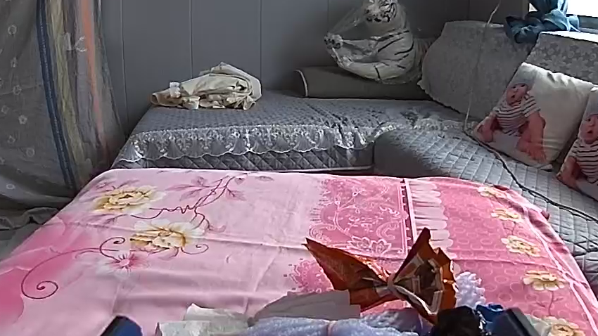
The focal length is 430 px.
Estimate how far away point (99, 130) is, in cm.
183.9
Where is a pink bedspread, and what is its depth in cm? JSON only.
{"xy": [145, 244], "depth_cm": 50.4}
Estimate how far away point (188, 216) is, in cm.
58.2
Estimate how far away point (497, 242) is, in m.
0.507
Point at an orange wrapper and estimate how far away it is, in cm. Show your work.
Position in the image: (423, 282)
Edges: (332, 284), (452, 273)
Size in the image = √((452 − 332)² + (284 − 273)²) = 121 px
True size ≈ 11.2 cm
Depth = focal length × true size / size in the image = 430 × 11.2 / 121 = 39.8 cm
